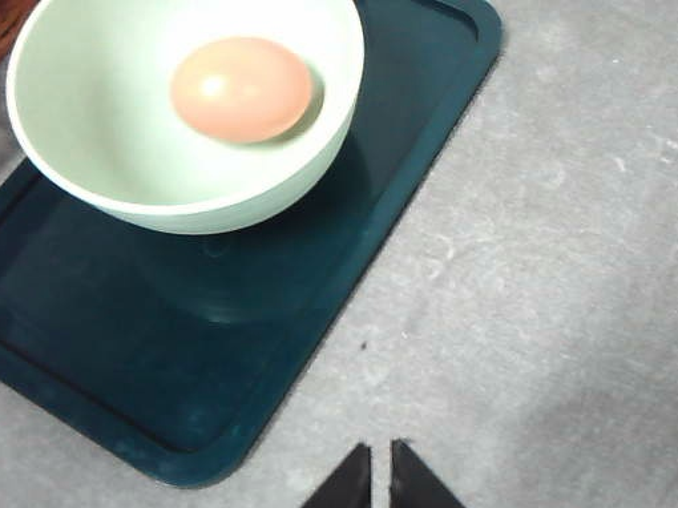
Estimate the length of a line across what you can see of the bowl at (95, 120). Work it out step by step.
Real span ≈ 12.3 cm
Edges: (11, 117), (351, 117)
Span in the image = 351 − 11 = 340 px
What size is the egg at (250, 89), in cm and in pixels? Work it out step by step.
Real span ≈ 5.8 cm
Edges: (172, 89), (311, 89)
Span in the image = 311 − 172 = 139 px
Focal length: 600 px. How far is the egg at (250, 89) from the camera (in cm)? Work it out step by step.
Distance from the camera = focal length × real span ÷ span in the image = 600 × 5.8 ÷ 139 = 25.0 cm
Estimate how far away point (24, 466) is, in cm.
24.0
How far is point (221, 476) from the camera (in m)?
0.232
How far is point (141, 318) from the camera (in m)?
0.256
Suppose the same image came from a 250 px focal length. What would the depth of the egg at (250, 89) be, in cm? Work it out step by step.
Distance from the camera = focal length × real span ÷ span in the image = 250 × 5.8 ÷ 139 = 10.4 cm
